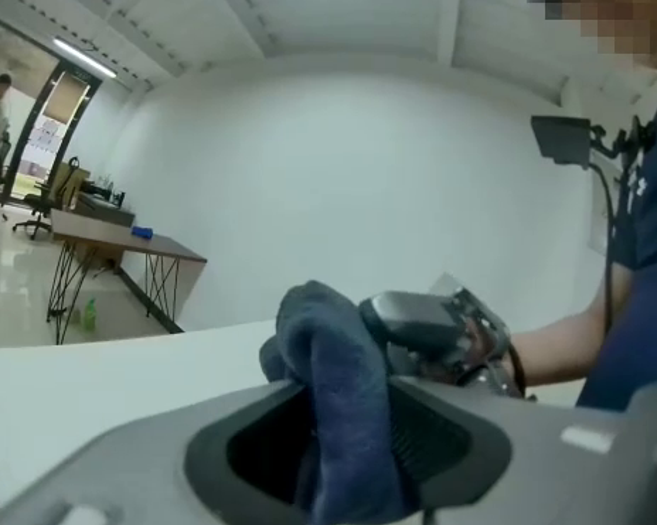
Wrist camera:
- the point at (463, 222) or the point at (187, 283) farther away: the point at (187, 283)
- 3D dist the point at (509, 139) to the point at (249, 345): 1707 mm
- camera range to the point at (190, 128): 1834 mm
